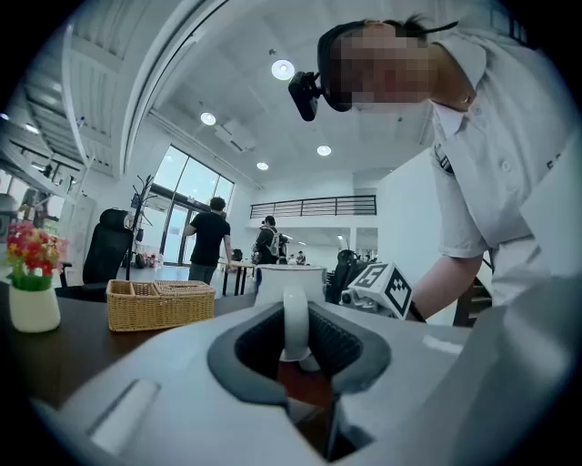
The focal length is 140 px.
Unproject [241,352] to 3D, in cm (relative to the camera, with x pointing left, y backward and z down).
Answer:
(2.7, -5.6, 6.4)

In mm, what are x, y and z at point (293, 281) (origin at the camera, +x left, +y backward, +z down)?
(0, -108, 40)

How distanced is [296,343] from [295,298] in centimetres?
3.5

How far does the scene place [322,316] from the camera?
0.263 ft

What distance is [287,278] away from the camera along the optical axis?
10.9cm

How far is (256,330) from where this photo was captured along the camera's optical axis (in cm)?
6.9

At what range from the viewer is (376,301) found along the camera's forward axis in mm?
151

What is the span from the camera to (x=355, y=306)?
6.99 inches

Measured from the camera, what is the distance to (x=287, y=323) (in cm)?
8.9

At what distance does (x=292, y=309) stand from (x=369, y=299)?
133 mm

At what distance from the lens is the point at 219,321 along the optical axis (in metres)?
0.067

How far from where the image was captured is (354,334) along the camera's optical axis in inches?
2.28

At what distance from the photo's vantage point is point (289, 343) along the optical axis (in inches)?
3.35

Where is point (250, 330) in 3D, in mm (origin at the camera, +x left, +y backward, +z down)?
(24, -65, 55)
